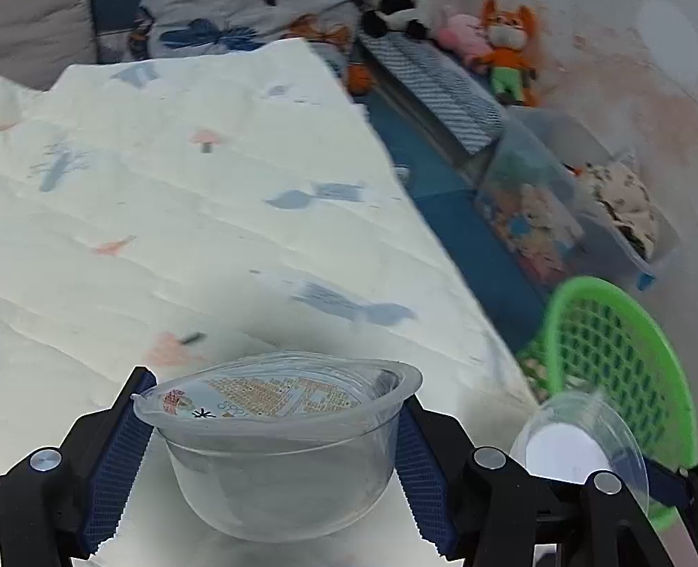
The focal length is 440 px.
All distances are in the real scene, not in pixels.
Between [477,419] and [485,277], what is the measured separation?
23.53 inches

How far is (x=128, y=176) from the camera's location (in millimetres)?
296

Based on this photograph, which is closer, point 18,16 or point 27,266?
point 27,266

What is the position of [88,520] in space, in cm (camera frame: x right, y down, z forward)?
(-4.4, 4.4, 5.9)

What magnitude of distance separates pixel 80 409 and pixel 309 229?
0.21m

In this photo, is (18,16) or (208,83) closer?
(208,83)

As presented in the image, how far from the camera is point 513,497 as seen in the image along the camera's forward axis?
7.2 cm

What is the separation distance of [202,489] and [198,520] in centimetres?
10.8

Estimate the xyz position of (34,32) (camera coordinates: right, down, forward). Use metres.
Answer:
(-0.650, -0.551, 0.636)

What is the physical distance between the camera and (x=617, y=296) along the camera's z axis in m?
0.43

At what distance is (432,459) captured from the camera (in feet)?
0.28

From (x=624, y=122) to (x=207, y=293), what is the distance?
40.10 inches

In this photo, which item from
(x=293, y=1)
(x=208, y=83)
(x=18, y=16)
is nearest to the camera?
(x=208, y=83)

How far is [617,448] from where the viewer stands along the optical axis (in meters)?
0.20

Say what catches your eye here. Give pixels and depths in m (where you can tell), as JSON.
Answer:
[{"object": "clear plastic cup", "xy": [280, 464]}, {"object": "quilt", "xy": [95, 236], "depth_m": 0.256}, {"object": "round clear lid", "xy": [575, 452]}]

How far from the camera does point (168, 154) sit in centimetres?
32.2

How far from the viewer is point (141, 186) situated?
0.29 m

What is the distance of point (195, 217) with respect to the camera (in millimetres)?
296
